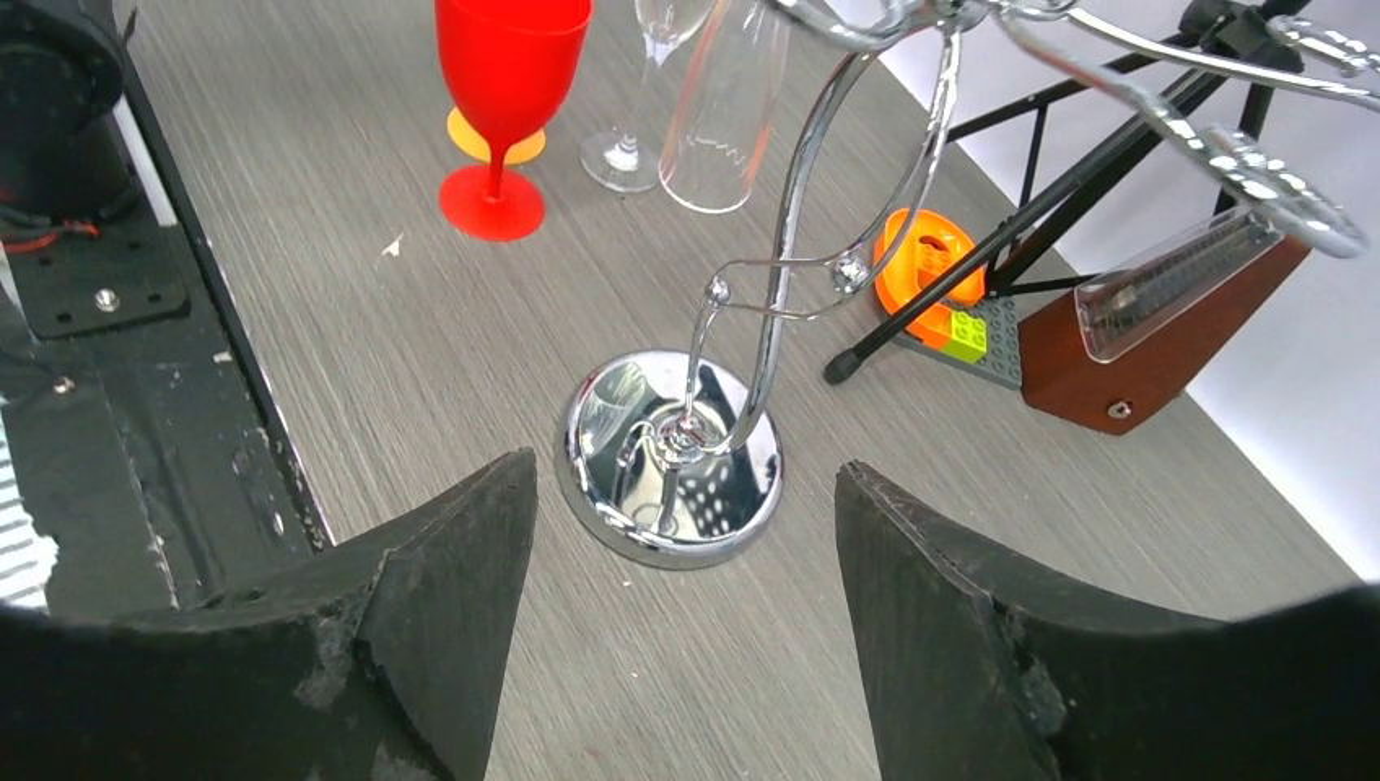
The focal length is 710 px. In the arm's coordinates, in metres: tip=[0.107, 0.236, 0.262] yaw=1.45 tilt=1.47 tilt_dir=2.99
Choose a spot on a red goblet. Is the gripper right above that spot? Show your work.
Red goblet: at (510, 39)
Spot straight below the gripper: (537, 694)
Gap right in the picture: about -0.069 m
Gap up in the picture: about 0.288 m
Picture right, in the arm's axes = (cos(yaw), sin(yaw)) = (cos(1.45), sin(1.45)) = (0.121, 0.993)
Picture up, in the arm's axes = (-sin(yaw), cos(yaw)) = (-0.993, 0.121)
Move = gap right * picture right + gap up * picture up = -0.069 * (0.121, 0.993) + 0.288 * (-0.993, 0.121) = (-0.294, -0.034) m
Target = tip + move = (0.107, 0.236) + (-0.294, -0.034) = (-0.187, 0.202) m
Distance to move = sqrt((-0.294)^2 + (-0.034)^2) = 0.296 m
Lined up (within 0.02 m)? 0.296 >= 0.02, so no
